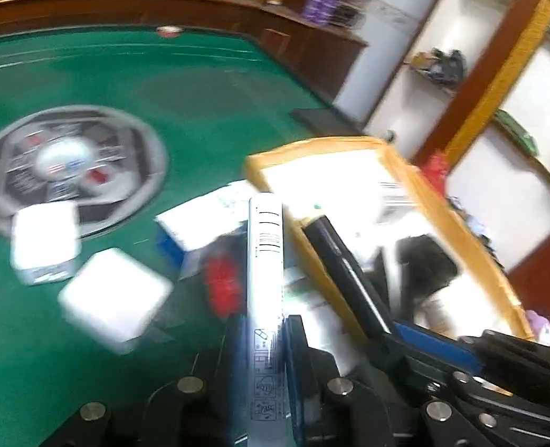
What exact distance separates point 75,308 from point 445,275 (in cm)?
28.7

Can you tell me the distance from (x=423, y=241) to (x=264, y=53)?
1.710ft

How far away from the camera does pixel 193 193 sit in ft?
0.90

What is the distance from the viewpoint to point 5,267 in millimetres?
163

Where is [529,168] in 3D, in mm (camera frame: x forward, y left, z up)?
(980, -998, 228)

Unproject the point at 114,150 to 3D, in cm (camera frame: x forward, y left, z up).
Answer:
(27.2, 14.8, 6.9)

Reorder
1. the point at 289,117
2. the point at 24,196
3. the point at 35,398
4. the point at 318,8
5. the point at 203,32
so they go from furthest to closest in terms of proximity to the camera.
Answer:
the point at 318,8, the point at 203,32, the point at 289,117, the point at 24,196, the point at 35,398

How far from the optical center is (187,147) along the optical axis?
31.3cm

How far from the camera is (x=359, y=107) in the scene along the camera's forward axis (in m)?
1.62

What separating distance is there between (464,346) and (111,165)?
29.4 centimetres

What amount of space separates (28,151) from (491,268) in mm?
469

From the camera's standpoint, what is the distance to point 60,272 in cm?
17.0

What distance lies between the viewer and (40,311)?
6.23 inches

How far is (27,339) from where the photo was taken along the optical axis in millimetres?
143

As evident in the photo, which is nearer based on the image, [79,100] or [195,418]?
[195,418]

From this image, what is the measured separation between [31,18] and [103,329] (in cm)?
120.9

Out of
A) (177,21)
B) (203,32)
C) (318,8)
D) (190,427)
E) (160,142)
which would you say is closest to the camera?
(190,427)

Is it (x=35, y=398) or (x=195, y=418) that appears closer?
(x=195, y=418)

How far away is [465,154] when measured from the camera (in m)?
1.16

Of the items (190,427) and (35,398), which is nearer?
(190,427)

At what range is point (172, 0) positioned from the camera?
99.7 cm

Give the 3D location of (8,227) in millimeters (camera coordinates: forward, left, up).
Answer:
(181, 196, -1)

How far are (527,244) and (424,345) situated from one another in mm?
1320
